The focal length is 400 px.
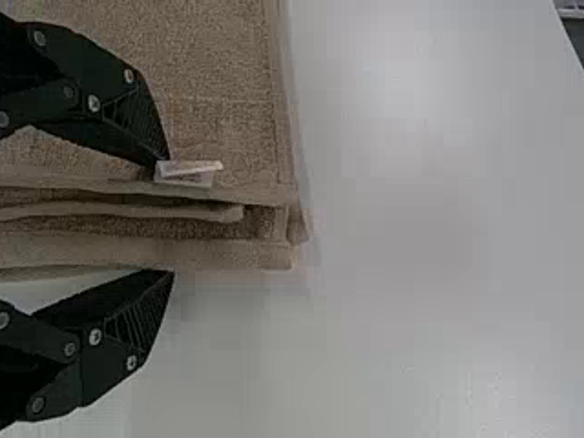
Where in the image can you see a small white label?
(188, 170)

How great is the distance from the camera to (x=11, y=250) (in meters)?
0.18

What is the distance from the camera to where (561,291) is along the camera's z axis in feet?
0.77

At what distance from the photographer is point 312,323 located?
0.670 feet

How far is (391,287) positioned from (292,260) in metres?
0.06

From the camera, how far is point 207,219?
196 mm

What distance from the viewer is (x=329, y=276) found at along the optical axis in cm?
21.5

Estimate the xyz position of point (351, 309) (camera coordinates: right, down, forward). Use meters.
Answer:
(0.032, 0.048, 0.210)

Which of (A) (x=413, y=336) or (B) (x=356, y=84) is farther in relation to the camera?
(B) (x=356, y=84)

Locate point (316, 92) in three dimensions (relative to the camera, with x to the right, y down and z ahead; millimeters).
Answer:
(16, -83, 258)

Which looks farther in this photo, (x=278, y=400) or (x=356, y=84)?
(x=356, y=84)

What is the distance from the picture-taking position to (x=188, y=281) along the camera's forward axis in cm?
20.2

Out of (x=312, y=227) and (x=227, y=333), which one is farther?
(x=312, y=227)

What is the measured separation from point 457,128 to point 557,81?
0.11 metres

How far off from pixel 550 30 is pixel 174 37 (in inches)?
12.12

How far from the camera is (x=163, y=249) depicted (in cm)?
19.1

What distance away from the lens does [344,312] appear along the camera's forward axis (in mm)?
209

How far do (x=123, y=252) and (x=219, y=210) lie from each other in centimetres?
4.8
